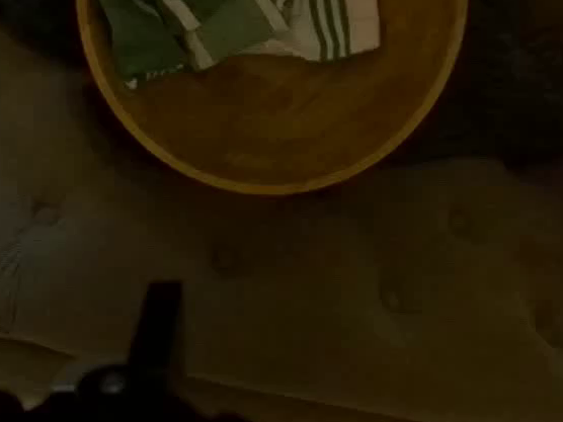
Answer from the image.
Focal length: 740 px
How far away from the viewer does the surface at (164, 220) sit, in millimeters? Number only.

676

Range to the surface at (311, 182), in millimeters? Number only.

572

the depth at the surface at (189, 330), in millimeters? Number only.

638

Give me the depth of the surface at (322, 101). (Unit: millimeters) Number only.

642

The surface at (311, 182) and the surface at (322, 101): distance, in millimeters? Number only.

101

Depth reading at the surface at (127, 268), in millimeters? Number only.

640

